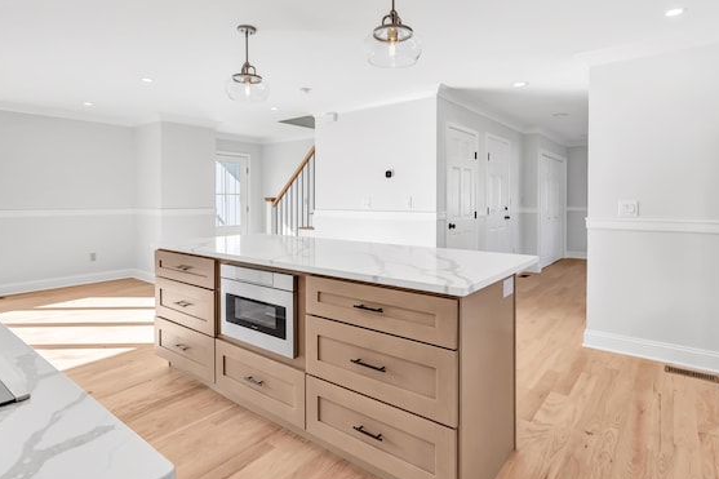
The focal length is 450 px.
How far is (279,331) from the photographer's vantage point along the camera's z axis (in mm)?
2081

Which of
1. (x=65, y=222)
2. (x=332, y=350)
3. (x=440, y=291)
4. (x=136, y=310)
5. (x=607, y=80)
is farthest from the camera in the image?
(x=65, y=222)

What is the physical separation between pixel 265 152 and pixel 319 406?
727 cm

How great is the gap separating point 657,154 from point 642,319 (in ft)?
3.89

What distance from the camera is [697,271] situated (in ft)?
10.0

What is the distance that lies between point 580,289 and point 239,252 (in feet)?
15.5

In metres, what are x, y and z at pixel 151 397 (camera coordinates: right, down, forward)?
(-1.20, 0.91, 2.61)

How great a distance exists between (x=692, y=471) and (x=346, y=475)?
1.45 metres

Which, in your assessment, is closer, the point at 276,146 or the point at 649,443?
the point at 649,443

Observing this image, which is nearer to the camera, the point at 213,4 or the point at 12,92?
the point at 213,4

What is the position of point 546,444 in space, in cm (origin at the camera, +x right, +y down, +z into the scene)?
(87, 95, 207)

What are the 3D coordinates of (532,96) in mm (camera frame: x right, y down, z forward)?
(1860, -1538, 4901)

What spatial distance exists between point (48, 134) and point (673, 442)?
6798 millimetres

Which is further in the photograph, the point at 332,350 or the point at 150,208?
the point at 150,208

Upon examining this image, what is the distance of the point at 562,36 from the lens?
126 inches

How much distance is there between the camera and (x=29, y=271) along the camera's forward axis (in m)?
5.63

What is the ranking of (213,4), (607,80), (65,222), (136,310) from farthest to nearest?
(65,222) > (136,310) > (607,80) > (213,4)

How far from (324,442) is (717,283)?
2789 mm

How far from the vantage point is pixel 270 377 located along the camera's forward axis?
2.14 m

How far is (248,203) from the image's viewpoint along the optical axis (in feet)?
27.8

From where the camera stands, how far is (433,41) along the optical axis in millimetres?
3315

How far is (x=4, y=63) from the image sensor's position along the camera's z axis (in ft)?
12.6

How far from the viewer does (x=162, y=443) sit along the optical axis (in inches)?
83.3
